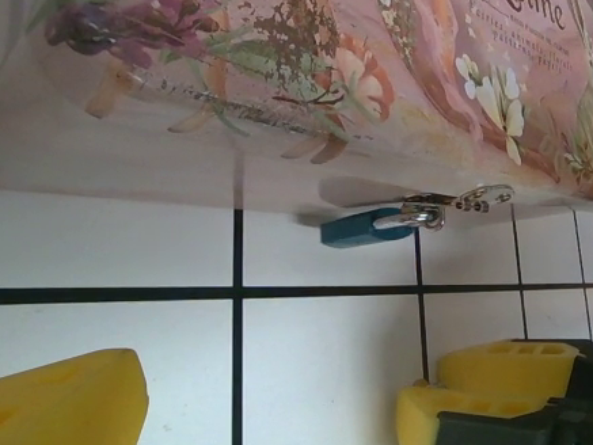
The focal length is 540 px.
Relative move from jaws to the pink illustrated tin at pixel <350, 14>? 7 mm to the left, then 53 mm up, then 48 mm forward
How far is it, along the gripper's heading, from the fingertips to the tiny blue padlock at pixel <361, 225>? 90 mm
Quick one: lateral offset from the jaws to the tiny blue padlock at pixel <361, 225>? 6 mm to the left
